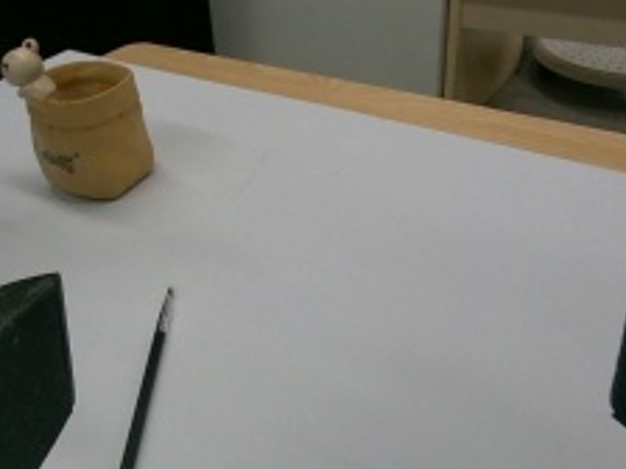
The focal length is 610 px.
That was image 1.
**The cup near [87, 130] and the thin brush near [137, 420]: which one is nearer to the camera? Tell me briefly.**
The thin brush, by the look of it.

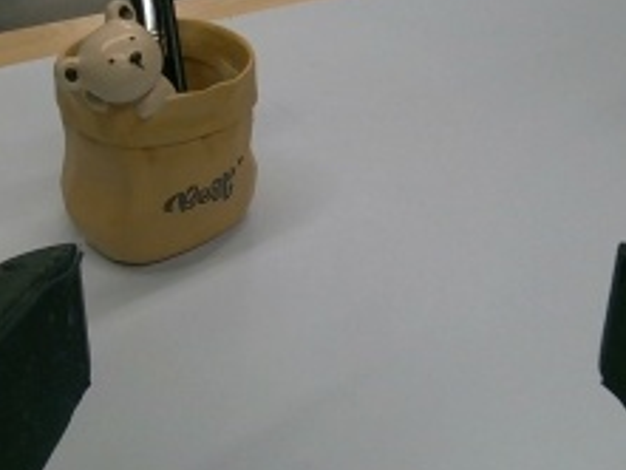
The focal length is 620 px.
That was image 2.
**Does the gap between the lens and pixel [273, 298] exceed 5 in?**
yep

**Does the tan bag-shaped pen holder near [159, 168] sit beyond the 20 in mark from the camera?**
nope

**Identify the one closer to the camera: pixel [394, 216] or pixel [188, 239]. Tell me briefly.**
Pixel [188, 239], by the look of it.

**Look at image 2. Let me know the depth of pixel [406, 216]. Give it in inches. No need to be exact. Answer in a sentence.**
That's 12 in.

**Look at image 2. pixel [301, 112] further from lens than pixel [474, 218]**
yep

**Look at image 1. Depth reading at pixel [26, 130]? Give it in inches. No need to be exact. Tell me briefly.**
Roughly 21 in.

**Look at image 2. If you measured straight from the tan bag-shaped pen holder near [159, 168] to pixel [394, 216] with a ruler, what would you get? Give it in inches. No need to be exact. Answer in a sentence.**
They're about 5 in apart.

